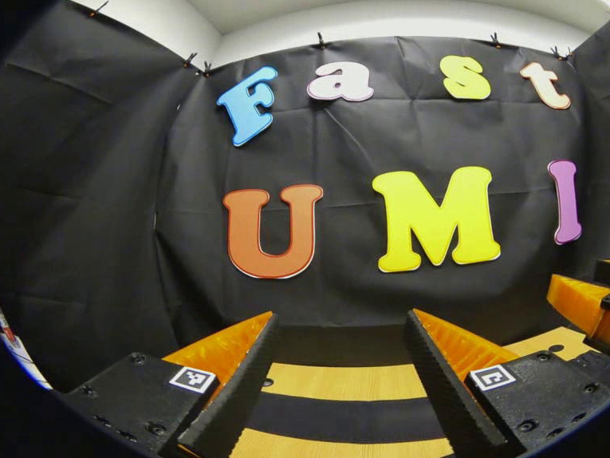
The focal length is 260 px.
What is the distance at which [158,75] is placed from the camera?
0.796 meters

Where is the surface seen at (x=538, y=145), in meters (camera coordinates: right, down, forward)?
(0.705, -0.283, 0.497)

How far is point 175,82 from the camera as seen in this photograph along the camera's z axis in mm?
870

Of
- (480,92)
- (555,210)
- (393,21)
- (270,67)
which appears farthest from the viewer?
(393,21)

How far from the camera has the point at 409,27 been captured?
1013 mm

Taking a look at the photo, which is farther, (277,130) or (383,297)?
(277,130)

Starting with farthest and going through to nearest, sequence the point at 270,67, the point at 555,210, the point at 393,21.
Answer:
the point at 393,21 → the point at 270,67 → the point at 555,210

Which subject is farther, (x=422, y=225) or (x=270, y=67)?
(x=270, y=67)

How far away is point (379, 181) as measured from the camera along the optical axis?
63.2 cm

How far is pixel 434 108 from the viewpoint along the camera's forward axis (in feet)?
2.008

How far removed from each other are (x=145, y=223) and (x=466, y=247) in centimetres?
101.4

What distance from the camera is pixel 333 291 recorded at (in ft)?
2.140

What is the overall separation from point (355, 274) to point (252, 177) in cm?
43.7

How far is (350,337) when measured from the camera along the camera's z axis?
0.641m

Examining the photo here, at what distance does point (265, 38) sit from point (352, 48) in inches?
47.08

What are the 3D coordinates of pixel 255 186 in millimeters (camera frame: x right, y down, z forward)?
(-149, -140, 738)

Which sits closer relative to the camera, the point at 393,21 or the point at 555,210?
the point at 555,210

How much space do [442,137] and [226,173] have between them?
0.674m

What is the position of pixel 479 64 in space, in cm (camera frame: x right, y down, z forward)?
(61.5, -69.1, 58.4)

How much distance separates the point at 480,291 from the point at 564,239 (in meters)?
0.319

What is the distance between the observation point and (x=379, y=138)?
646mm

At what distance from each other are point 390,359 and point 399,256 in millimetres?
358

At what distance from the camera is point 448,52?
611 mm
